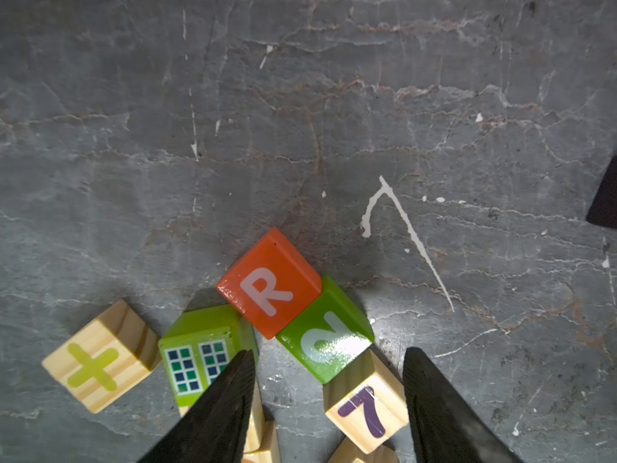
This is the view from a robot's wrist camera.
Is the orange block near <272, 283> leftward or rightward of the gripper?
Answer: Going by the photo, left.
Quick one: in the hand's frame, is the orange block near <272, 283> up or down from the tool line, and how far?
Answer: The gripper should go 0.024 m up.
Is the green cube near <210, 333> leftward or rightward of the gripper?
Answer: Going by the photo, left.
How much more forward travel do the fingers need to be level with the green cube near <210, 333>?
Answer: Around 0.006 m to go.
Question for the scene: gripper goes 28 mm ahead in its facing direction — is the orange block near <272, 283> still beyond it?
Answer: No
